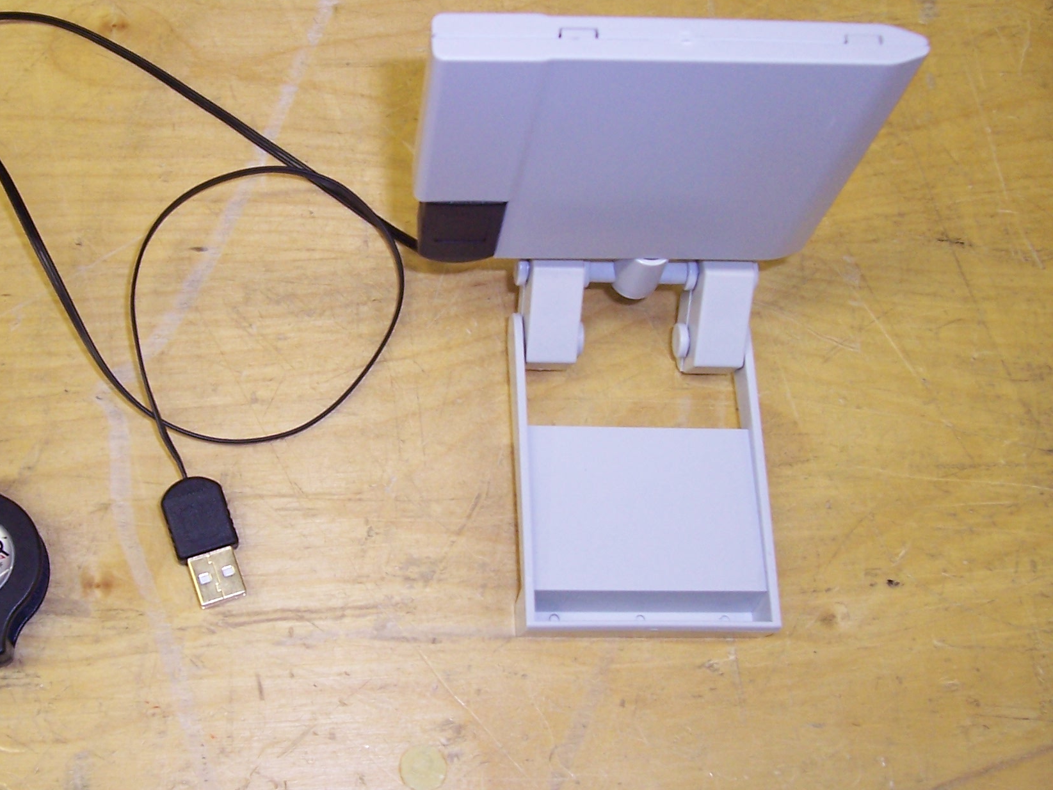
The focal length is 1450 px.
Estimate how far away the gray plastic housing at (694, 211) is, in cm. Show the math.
Opposite edges: (678, 19), (678, 632)
Physical size ≈ 14.2 cm
Apparent size = 632 - 19 = 613 px
Depth = focal length × physical size / apparent size = 1450 × 14.2 / 613 = 33.6 cm
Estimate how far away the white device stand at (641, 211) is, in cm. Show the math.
Opposite edges: (672, 17), (672, 632)
Physical size ≈ 14.2 cm
Apparent size = 632 - 17 = 615 px
Depth = focal length × physical size / apparent size = 1450 × 14.2 / 615 = 33.5 cm
